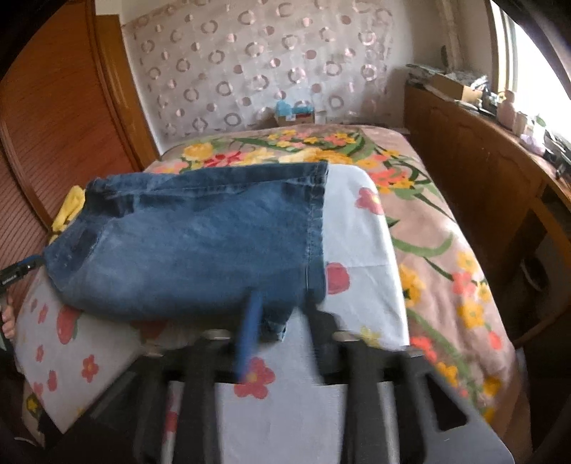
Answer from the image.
> What distance is the beige floral blanket seen at 446,257 from the camera at? Use a full sentence.
The beige floral blanket seen at 446,257 lies at roughly 45.3 cm from the camera.
> From the spot at pixel 344,366, how far is the spot at pixel 332,350? Use a full sentence.
The direct distance between the spot at pixel 344,366 and the spot at pixel 332,350 works out to 0.9 cm.
> Okay, the white flowered sheet seen at 357,250 versus the spot at pixel 168,199: which one's closer to the camera? Use a full sentence.
For the white flowered sheet seen at 357,250 versus the spot at pixel 168,199, closer to the camera is the white flowered sheet seen at 357,250.
> Which is the more distant of the spot at pixel 109,116 and the spot at pixel 344,366? Use a full sentence.
Between the spot at pixel 344,366 and the spot at pixel 109,116, the one that lies farther from the camera is the spot at pixel 109,116.
> From where the camera is, is the spot at pixel 374,290 the more distant one compared to the spot at pixel 282,144? (Y/N)
N.
> How far off is the spot at pixel 403,387 from whoever took this picture? Use a full sentence.
From where the picture was taken, the spot at pixel 403,387 is about 5.1 cm away.
> Is the spot at pixel 332,350 in excess of 6 cm from the lens? (Y/N)
Y.
